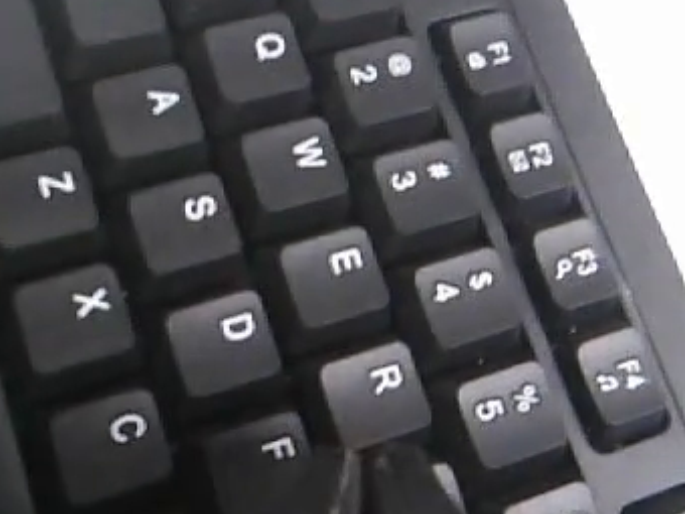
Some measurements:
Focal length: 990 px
The surface at x=335, y=170 from the surface at x=208, y=3, distance? Answer in a sentence. The real-world distance between the surface at x=335, y=170 and the surface at x=208, y=3 is approximately 1.3 inches.
I want to know how far the surface at x=522, y=341 is from the surface at x=71, y=283. Answer in a sentence. A straight line from the surface at x=522, y=341 to the surface at x=71, y=283 would be 2.7 inches long.
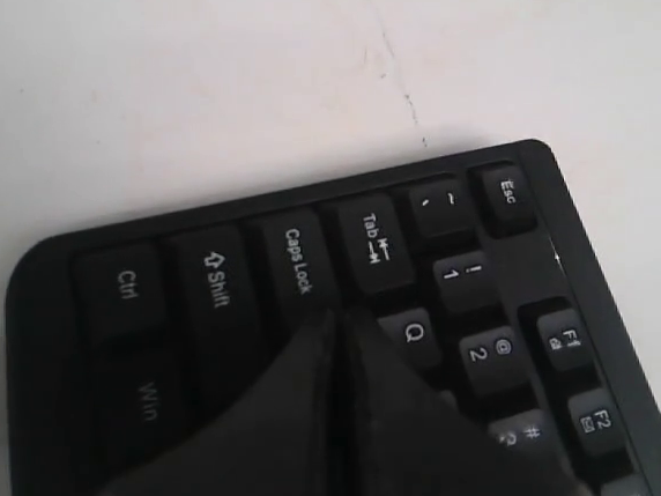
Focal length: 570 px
The surface at x=136, y=120 from the surface at x=532, y=454, distance? Answer in a sentence. The real-world distance between the surface at x=136, y=120 and the surface at x=532, y=454 is approximately 5.1 inches.
I want to know how far the surface at x=225, y=365 is from the surface at x=309, y=275. Answer in a sentence. A straight line from the surface at x=225, y=365 to the surface at x=309, y=275 would be 1.1 inches long.
